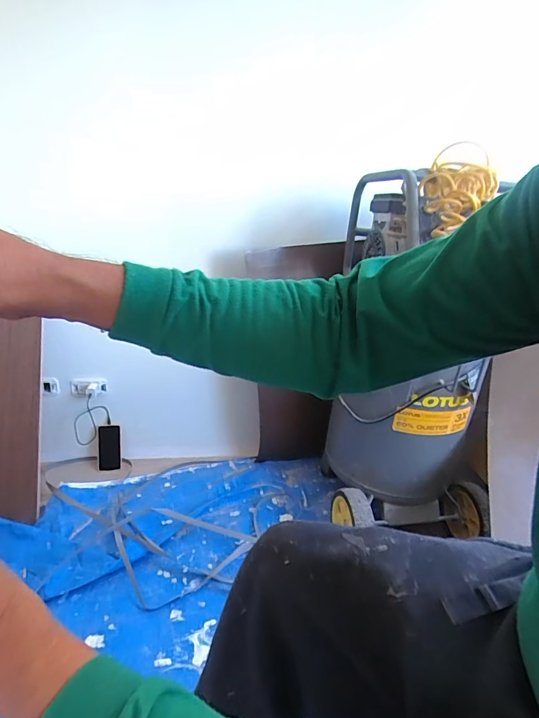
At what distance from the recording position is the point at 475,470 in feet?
3.834

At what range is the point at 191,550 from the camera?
108.0 centimetres

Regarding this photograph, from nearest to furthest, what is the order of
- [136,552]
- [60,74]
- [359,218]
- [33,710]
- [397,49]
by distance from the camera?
[33,710] < [60,74] < [397,49] < [136,552] < [359,218]

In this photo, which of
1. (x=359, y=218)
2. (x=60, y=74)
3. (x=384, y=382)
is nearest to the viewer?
(x=384, y=382)

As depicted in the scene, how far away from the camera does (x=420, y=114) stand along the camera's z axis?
103.2 cm

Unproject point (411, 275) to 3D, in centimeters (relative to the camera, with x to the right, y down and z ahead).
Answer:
(11.2, -6.6, 30.9)

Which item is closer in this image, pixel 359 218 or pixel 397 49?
pixel 397 49

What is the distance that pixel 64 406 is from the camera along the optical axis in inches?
51.74

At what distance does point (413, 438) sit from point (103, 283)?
3.265 feet

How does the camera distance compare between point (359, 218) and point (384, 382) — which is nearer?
point (384, 382)

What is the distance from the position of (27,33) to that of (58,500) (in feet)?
3.568

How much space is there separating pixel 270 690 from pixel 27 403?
3.259ft

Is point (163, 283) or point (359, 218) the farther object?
point (359, 218)

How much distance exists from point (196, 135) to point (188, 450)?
107.4cm

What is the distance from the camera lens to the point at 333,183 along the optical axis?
106.1 centimetres

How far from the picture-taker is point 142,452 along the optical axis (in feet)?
4.639

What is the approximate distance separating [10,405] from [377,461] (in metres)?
1.059

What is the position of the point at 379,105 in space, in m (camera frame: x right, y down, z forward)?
(0.262, -0.603, 0.937)

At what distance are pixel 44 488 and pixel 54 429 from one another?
0.190 m

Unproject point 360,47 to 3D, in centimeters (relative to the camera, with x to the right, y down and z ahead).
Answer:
(17.8, -61.4, 77.5)

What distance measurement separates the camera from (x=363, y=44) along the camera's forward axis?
2.531 ft

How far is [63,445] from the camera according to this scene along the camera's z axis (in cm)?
136.2

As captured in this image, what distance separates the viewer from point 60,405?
131.0cm
